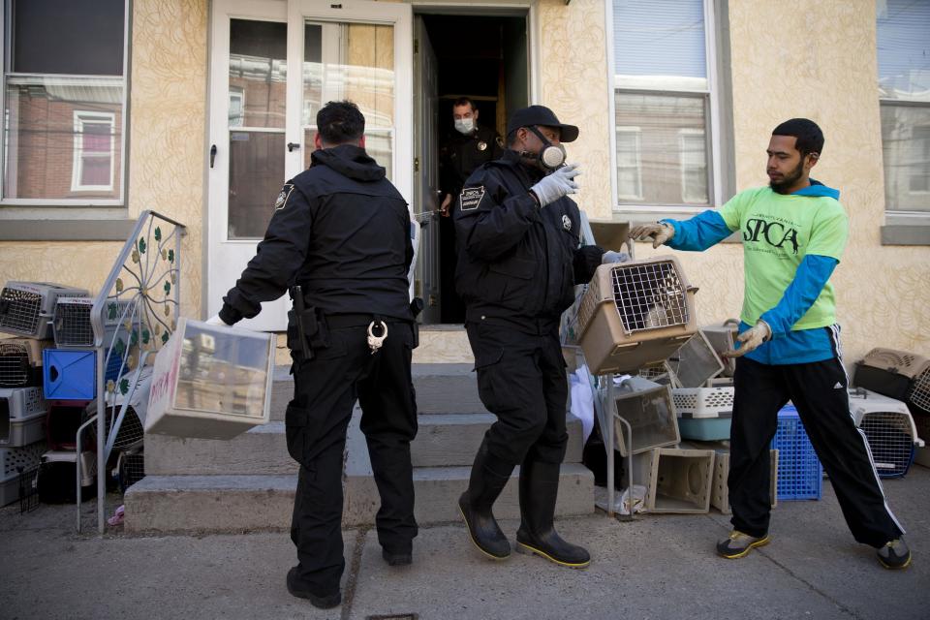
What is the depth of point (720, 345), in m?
4.555
